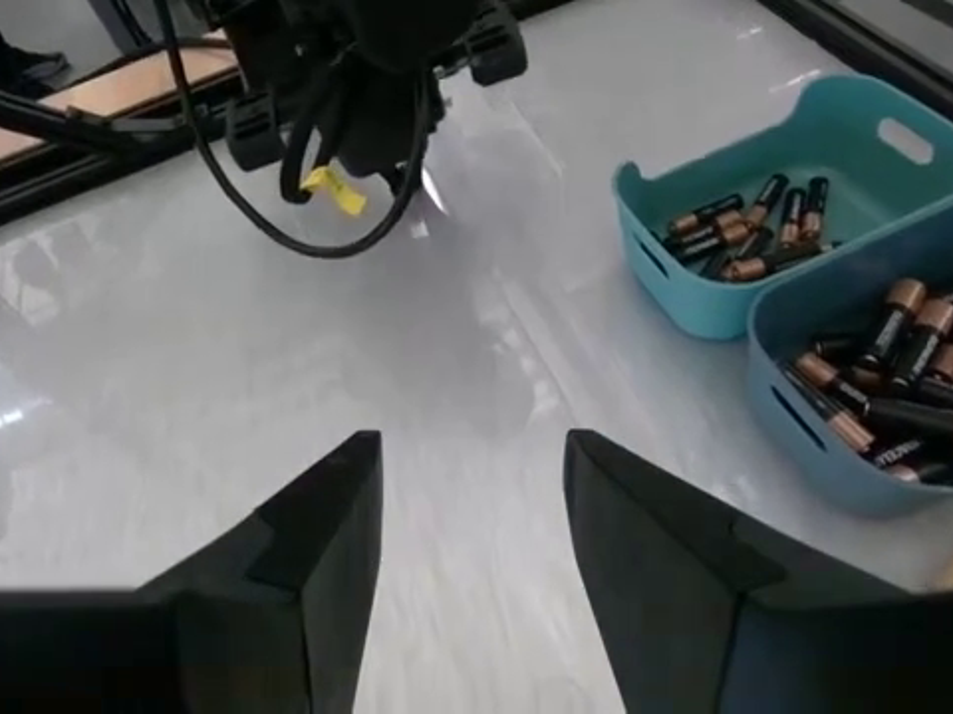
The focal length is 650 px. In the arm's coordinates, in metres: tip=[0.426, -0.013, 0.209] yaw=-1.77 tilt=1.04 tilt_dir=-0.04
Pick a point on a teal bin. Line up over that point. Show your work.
Teal bin: pixel (797, 189)
Where the gripper would land: (567, 689)
Gap right in the image ≈ 0.165 m
Gap up in the image ≈ 0.244 m
Image right, in the arm's axes = (cos(yaw), sin(yaw)) = (cos(-1.77), sin(-1.77)) = (-0.198, -0.980)
Image up, in the arm's axes = (-sin(yaw), cos(yaw)) = (0.980, -0.198)
Move = gap right · image right + gap up · image up = 0.165 · (-0.198, -0.980) + 0.244 · (0.980, -0.198) = (0.206, -0.210) m
New position = tip + move = (0.426, -0.013) + (0.206, -0.210) = (0.632, -0.223) m
Distance to move = √(0.206² + (-0.210)²) = 0.294 m
Lined up before the move (within 0.02 m)? 0.294 ≥ 0.02, so no
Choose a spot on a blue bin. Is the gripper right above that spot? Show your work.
Blue bin: pixel (916, 377)
Where the gripper would land: (567, 689)
Gap right in the image ≈ 0.166 m
Gap up in the image ≈ 0.108 m
Image right, in the arm's axes = (cos(yaw), sin(yaw)) = (cos(-1.77), sin(-1.77)) = (-0.198, -0.980)
Image up, in the arm's axes = (-sin(yaw), cos(yaw)) = (0.980, -0.198)
Move = gap right · image right + gap up · image up = 0.166 · (-0.198, -0.980) + 0.108 · (0.980, -0.198) = (0.073, -0.184) m
New position = tip + move = (0.426, -0.013) + (0.073, -0.184) = (0.499, -0.197) m
Distance to move = √(0.073² + (-0.184)²) = 0.198 m
Lined up (within 0.02 m)? 0.198 ≥ 0.02, so no
